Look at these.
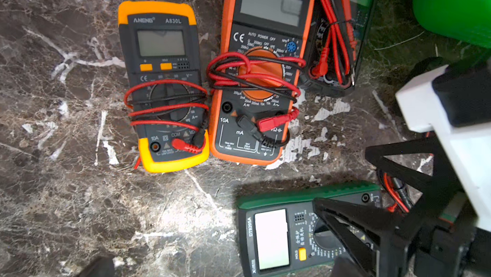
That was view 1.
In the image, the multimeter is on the left.
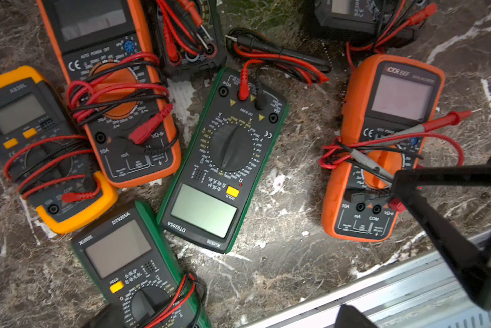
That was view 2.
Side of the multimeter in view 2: left.
